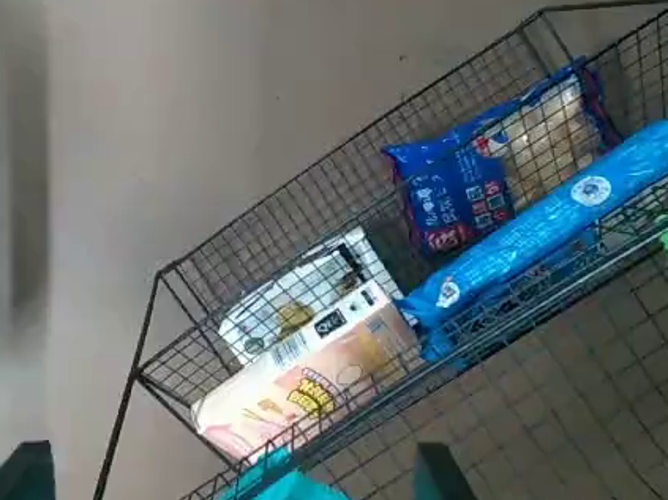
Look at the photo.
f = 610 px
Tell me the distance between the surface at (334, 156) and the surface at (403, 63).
About 10.6 cm.
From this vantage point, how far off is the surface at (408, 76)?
Approximately 57.1 cm.
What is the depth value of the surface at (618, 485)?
Approximately 62.4 cm.
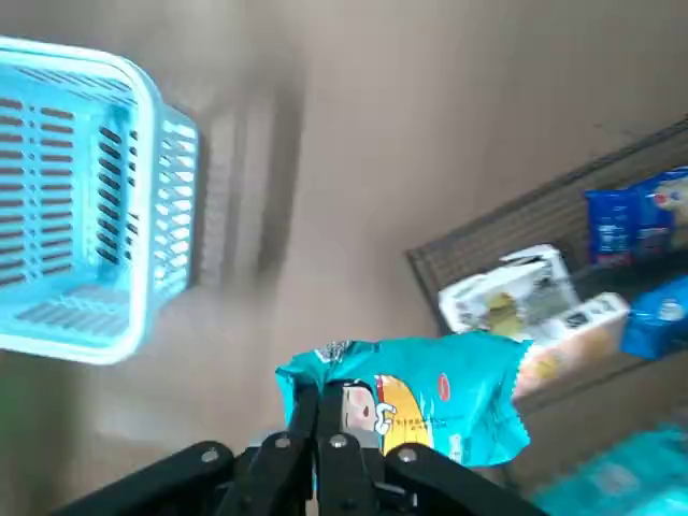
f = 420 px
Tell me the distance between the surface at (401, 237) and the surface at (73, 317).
About 43.5 cm.
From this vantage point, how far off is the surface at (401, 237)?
Approximately 57.4 cm.
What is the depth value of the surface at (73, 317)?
Approximately 52.0 cm.
